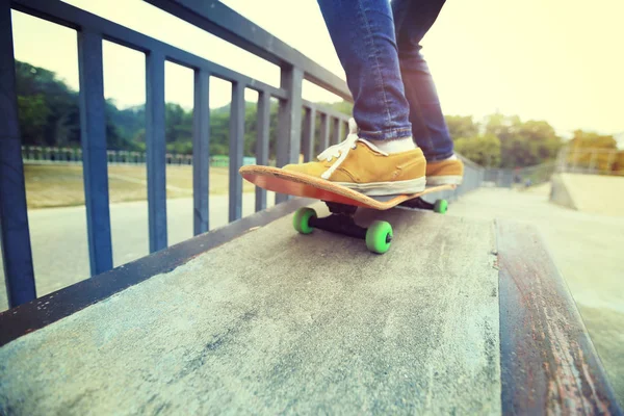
Q1. Give me the depth of the jeans cuff at (386, 134).
A1. 70.1 cm.

Q2. Give me the depth of the yellow sneaker at (367, 167).
A2. 69.0 cm.

Q3. Give me the depth of pixel (0, 17).
A3. 53.2 cm.

Q4. Give me the depth of pixel (3, 136).
A4. 54.6 cm.

Q5. Give me the depth of pixel (393, 78).
A5. 69.1 cm.

Q6. Give me the depth of pixel (9, 349).
A6. 39.8 cm.

Q7. distance from the yellow sneaker at (367, 167) to the jeans cuff at (386, 134)?
A7. 8.0 cm.

Q8. Length of the straight line joining pixel (3, 136) and pixel (0, 17)?
A8. 18.1 cm.

